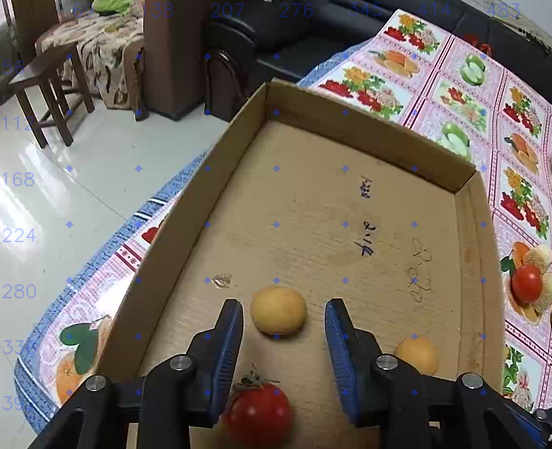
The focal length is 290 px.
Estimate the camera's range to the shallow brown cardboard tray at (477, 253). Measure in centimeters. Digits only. 18.6
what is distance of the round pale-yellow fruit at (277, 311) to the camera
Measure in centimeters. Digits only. 13.9
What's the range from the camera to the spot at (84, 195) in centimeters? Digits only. 111.6
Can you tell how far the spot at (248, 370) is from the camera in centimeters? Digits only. 14.0
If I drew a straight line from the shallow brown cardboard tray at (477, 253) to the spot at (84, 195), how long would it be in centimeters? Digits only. 139.6
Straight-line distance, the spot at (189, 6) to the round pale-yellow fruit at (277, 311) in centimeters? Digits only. 127.1
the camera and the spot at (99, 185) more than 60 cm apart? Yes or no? yes
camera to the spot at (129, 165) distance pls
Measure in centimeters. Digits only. 121.8
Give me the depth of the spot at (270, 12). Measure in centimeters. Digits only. 106.8
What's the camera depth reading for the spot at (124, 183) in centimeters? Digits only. 116.5
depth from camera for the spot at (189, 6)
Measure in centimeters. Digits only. 91.6
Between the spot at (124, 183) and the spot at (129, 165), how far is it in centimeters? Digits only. 10.4
